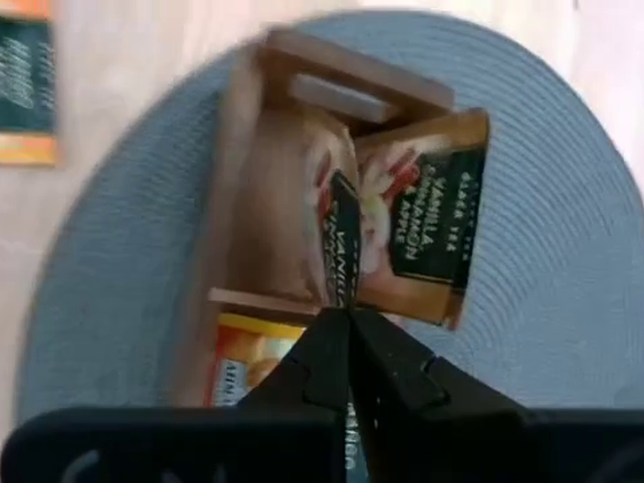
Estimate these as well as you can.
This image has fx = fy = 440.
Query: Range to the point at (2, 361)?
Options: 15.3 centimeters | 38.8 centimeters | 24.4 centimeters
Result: 15.3 centimeters
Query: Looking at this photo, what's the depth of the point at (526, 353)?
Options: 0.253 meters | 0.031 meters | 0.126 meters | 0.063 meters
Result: 0.253 meters
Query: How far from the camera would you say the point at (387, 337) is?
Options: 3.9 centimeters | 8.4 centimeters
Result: 8.4 centimeters
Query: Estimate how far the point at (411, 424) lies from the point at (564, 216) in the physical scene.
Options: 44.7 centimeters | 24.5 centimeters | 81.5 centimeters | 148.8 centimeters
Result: 24.5 centimeters
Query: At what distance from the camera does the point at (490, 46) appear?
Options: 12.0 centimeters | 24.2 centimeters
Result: 24.2 centimeters
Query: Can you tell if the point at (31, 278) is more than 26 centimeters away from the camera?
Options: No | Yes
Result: No
